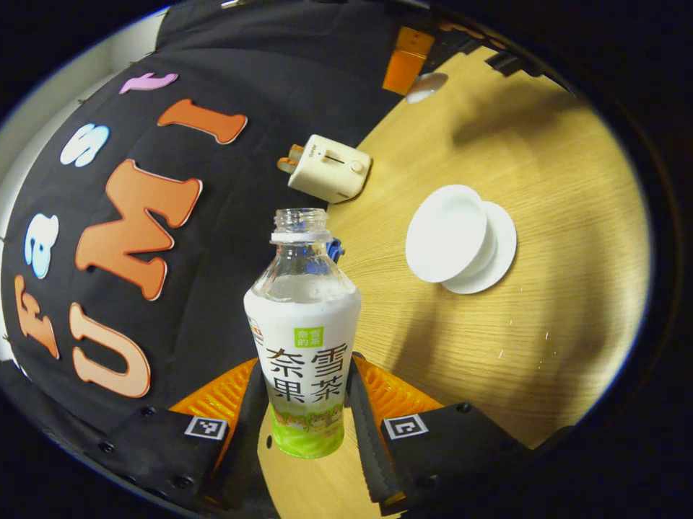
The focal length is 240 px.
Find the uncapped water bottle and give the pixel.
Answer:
(303, 339)

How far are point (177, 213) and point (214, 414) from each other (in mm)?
618

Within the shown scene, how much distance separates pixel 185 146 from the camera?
0.460 metres

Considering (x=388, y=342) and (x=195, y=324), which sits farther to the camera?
(x=195, y=324)

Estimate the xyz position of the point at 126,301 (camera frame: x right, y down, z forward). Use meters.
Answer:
(-0.584, 0.131, 0.402)

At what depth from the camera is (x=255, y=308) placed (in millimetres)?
96

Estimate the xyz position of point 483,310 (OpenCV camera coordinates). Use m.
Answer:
(0.126, 0.050, 0.179)

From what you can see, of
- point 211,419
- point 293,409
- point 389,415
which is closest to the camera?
point 211,419

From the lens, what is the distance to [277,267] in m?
0.108

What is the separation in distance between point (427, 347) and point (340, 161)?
44.9 cm

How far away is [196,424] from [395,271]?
304 millimetres

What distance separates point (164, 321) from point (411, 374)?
1.989 ft

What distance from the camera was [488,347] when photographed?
0.156 meters

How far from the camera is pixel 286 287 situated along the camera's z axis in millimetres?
100

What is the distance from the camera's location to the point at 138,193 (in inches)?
16.57

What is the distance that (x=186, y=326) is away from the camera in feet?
1.597

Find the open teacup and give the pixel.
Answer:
(451, 234)

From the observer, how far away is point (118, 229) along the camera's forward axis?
39.8 cm

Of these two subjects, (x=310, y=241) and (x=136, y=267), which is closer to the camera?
(x=310, y=241)
